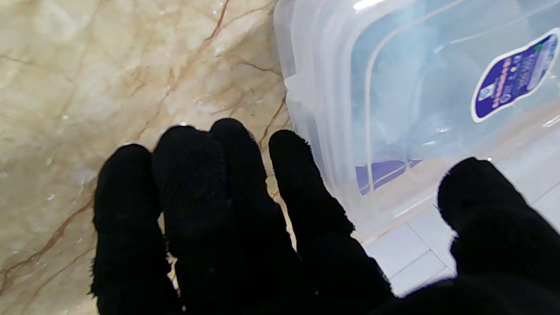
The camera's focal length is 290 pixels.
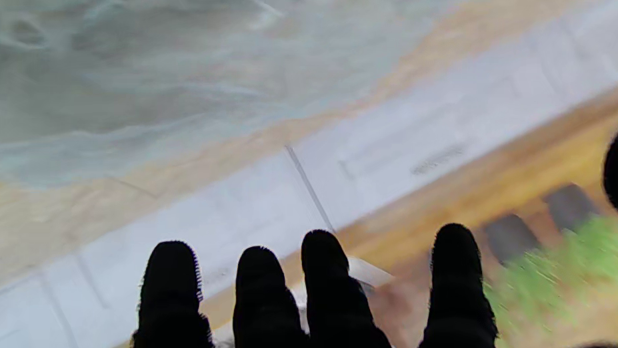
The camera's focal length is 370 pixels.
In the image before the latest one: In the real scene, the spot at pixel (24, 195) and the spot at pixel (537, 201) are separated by 0.543 m, point to point.
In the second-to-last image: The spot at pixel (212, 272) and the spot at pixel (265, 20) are 0.125 m apart.
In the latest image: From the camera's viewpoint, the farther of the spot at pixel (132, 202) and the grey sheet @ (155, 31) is the spot at pixel (132, 202).
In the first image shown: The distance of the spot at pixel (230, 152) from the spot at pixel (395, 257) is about 0.361 m.
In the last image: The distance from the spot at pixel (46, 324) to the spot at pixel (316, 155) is 0.395 m.
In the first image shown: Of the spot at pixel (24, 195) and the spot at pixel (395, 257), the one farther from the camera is the spot at pixel (395, 257).
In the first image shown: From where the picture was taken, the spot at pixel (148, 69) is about 0.140 m away.
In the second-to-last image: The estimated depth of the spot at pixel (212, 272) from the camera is 0.075 m.
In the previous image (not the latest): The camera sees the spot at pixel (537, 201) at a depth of 0.389 m.
